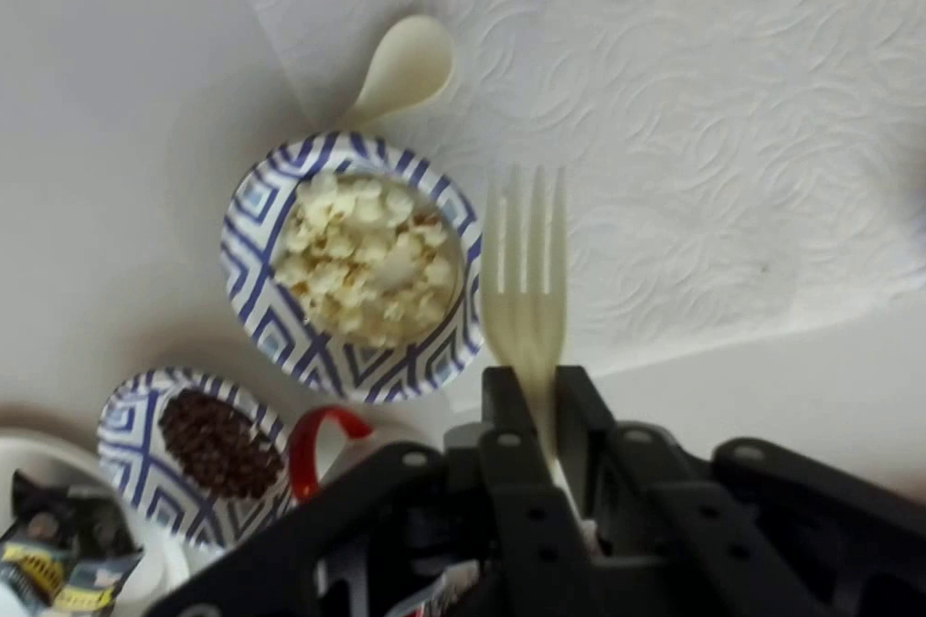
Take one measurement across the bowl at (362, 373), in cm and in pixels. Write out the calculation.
Actual size ≈ 14.4 cm
Edge pixels: (348, 132), (352, 399)
Apparent size = sqrt((352 - 348)^2 + (399 - 132)^2) = 267 px
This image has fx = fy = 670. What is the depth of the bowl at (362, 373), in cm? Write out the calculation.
Depth = focal length * actual size / apparent size = 670 * 14.4 / 267 = 36.1 cm
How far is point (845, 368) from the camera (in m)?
0.340
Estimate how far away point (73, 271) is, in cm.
43.6
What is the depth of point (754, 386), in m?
0.356
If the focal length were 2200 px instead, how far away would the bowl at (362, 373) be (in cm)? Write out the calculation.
Depth = focal length * actual size / apparent size = 2200 * 14.4 / 267 = 118.7 cm
